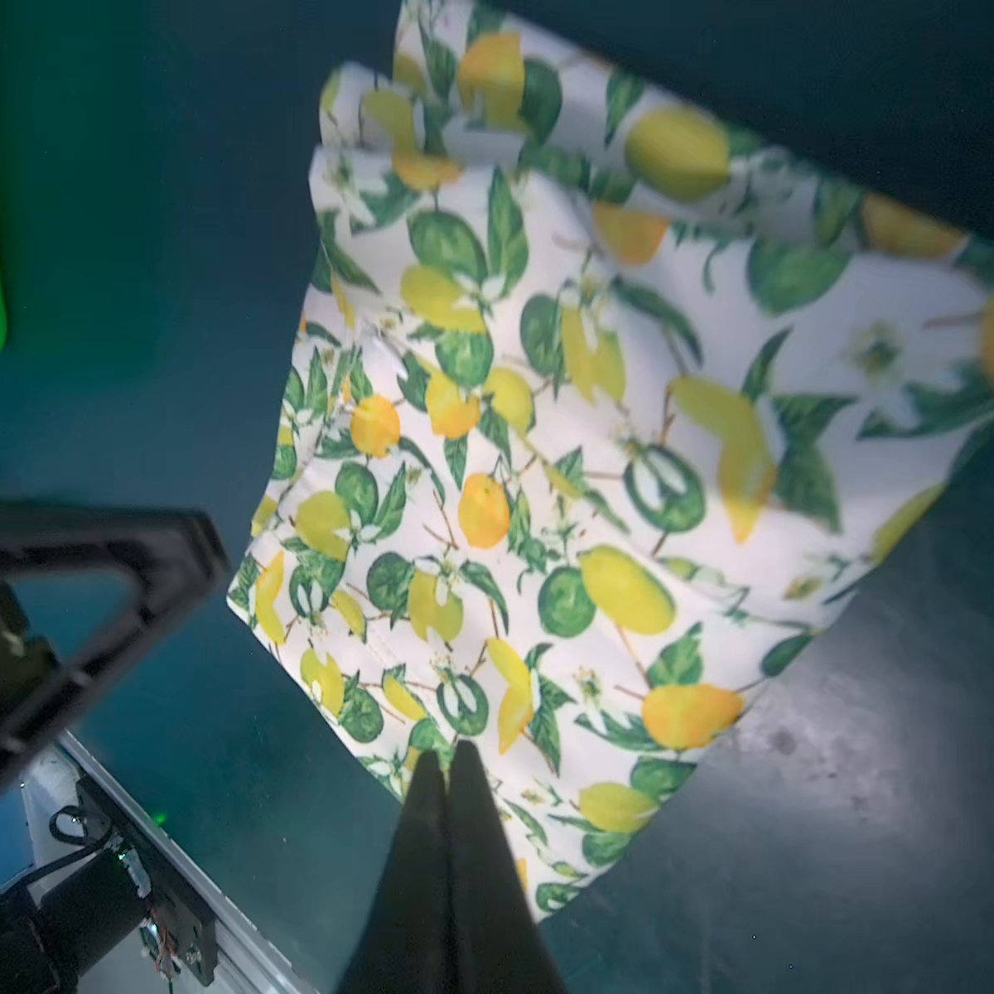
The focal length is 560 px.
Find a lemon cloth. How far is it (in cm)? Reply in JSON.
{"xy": [655, 367], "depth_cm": 12.1}
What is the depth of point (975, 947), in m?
0.141
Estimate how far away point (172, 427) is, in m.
0.308
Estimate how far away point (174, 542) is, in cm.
10.6
